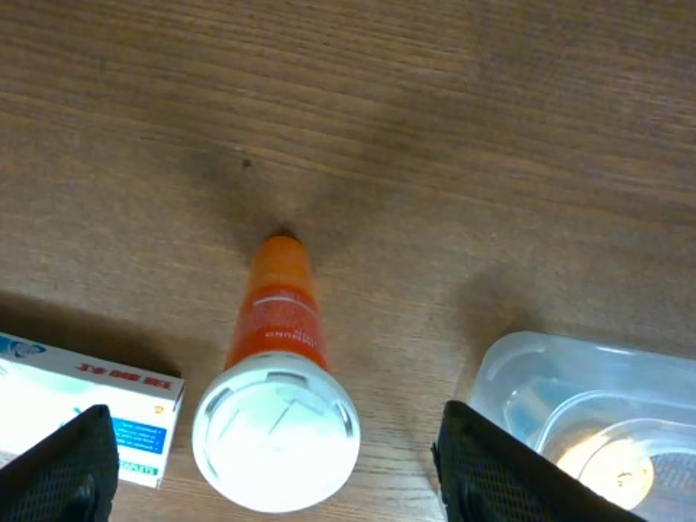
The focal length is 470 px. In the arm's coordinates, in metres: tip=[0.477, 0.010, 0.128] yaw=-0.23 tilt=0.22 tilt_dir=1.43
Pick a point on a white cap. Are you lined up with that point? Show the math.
White cap: pixel (274, 425)
Going straight down, the gripper lands at: (276, 428)
Error right in the image ≈ 0.000 m
Error up in the image ≈ 0.001 m
Image right, in the arm's axes = (cos(yaw), sin(yaw)) = (cos(-0.23), sin(-0.23)) = (0.974, -0.228)
Image up, in the arm's axes = (-sin(yaw), cos(yaw)) = (0.228, 0.974)
Move = error right × image right + error up × image up = 0.000 × (0.974, -0.228) + 0.001 × (0.228, 0.974) = (0.000, 0.001) m
Target = tip + move = (0.477, 0.010) + (0.000, 0.001) = (0.477, 0.011) m
Distance to move = √(0.000² + 0.001²) = 0.001 m
Lined up (within 0.02 m)? 0.001 < 0.02, so yes
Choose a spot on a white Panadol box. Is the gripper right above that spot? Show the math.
White Panadol box: pixel (5, 386)
Going straight down, the gripper lands at: (276, 428)
Error right in the image ≈ -0.127 m
Error up in the image ≈ -0.052 m, ignoring height (the point only appears above the landing spot because of the viewpoint)
Image right, in the arm's axes = (cos(yaw), sin(yaw)) = (cos(-0.23), sin(-0.23)) = (0.974, -0.228)
Image up, in the arm's axes = (-sin(yaw), cos(yaw)) = (0.228, 0.974)
Move = error right × image right + error up × image up = -0.127 × (0.974, -0.228) + (-0.052) × (0.228, 0.974) = (-0.136, -0.022) m
Target = tip + move = (0.477, 0.010) + (-0.136, -0.022) = (0.341, -0.012) m
Distance to move = √((-0.136)² + (-0.022)²) = 0.138 m
Lined up (within 0.02 m)? 0.138 ≥ 0.02, so no
